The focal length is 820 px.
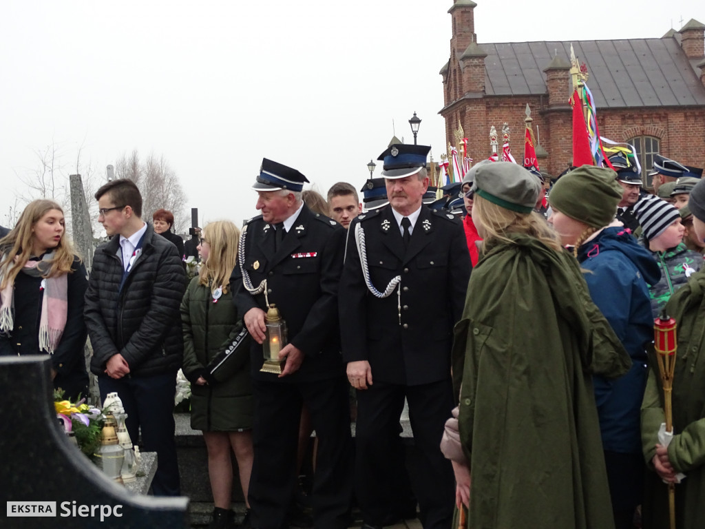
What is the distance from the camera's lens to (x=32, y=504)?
150 centimetres

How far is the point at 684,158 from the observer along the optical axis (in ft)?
157

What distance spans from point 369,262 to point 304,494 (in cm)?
190

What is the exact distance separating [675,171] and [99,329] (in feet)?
20.0

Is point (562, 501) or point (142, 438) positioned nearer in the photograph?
point (562, 501)

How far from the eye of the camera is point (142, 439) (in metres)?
5.20

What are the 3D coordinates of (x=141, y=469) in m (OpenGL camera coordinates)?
(-1.01, -0.98, -3.94)

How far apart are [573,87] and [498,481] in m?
6.18

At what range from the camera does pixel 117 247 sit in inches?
213

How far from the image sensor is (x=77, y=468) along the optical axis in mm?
1488

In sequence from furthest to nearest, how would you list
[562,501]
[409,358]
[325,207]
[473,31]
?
[473,31]
[325,207]
[409,358]
[562,501]

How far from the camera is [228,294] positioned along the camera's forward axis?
214 inches

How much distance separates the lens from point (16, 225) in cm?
559

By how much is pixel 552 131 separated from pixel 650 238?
4298 cm

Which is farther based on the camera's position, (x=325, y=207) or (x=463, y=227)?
(x=325, y=207)

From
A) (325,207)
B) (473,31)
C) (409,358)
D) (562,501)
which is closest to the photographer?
(562,501)

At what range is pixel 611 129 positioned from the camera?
153 feet

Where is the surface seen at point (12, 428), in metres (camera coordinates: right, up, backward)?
(-0.60, -0.29, -1.47)

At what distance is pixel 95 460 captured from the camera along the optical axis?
12.4ft

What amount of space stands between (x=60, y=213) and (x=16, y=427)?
4.41 m

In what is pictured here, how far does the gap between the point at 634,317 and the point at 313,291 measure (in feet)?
7.06

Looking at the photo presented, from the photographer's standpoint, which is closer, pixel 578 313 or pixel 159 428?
pixel 578 313

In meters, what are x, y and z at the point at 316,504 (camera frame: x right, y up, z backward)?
(-0.22, -1.47, -5.05)
